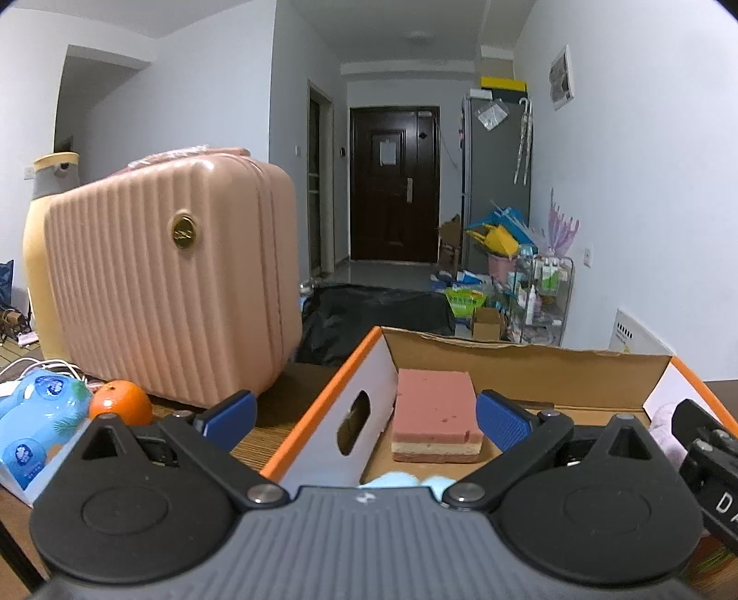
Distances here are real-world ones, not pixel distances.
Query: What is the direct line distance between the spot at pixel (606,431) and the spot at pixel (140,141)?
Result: Approximately 354.5 centimeters.
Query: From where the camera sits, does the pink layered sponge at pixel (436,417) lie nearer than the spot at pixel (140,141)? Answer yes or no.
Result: Yes.
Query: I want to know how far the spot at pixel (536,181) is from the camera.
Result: Approximately 226.0 centimeters.
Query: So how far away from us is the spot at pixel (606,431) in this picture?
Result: Approximately 7.5 centimeters.
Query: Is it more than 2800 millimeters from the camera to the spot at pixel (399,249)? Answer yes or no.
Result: Yes.
